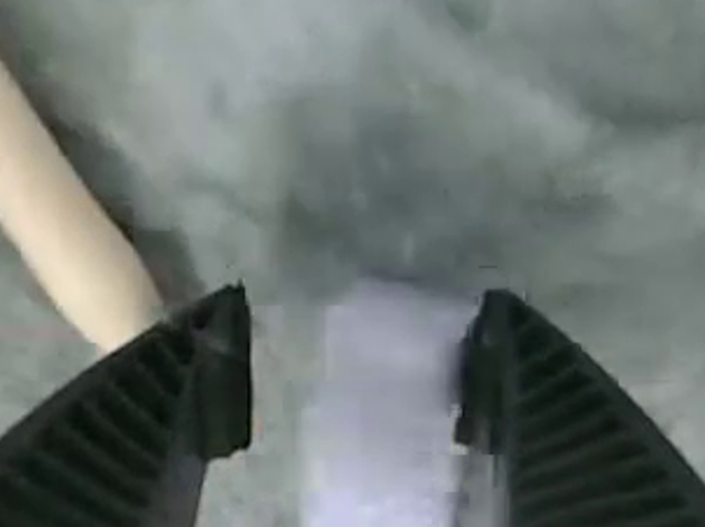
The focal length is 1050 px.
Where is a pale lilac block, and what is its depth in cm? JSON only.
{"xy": [379, 504], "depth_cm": 12.9}
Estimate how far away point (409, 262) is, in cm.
13.1
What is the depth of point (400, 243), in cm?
13.1
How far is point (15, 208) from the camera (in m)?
0.12
